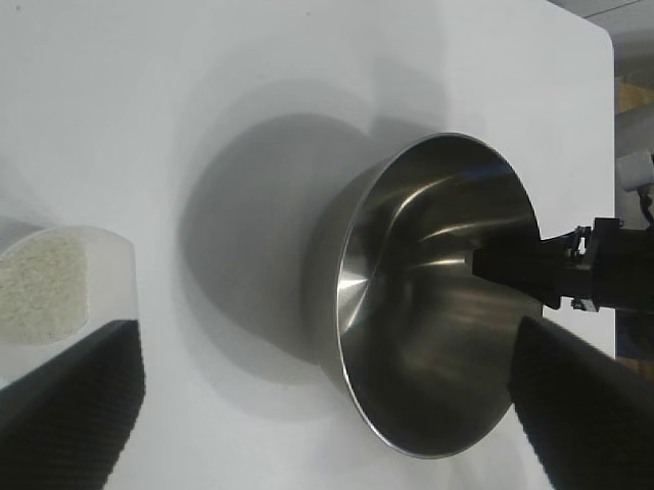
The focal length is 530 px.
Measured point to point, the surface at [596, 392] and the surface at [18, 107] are 12.3 inches apart.
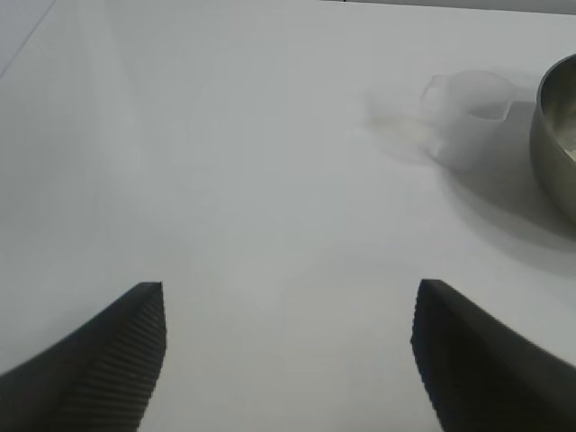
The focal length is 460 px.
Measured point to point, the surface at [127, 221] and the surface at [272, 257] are 5.3 inches apart.
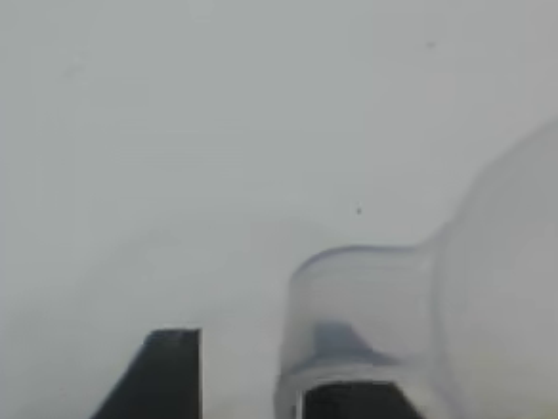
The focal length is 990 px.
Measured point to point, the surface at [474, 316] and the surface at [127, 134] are 4.0 inches apart.
